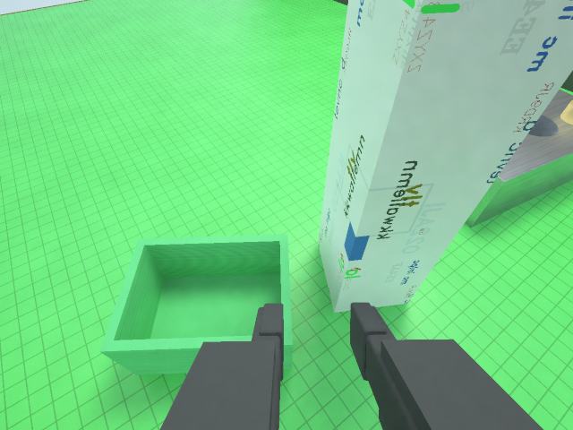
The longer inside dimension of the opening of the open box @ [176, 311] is 3.6 inches.
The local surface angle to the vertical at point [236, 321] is 90°.
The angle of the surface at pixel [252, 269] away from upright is 0°.
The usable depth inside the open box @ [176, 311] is 1.8 inches.
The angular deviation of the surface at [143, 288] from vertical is 0°.
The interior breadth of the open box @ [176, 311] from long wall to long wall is 2.5 inches.
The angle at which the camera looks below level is 50°.
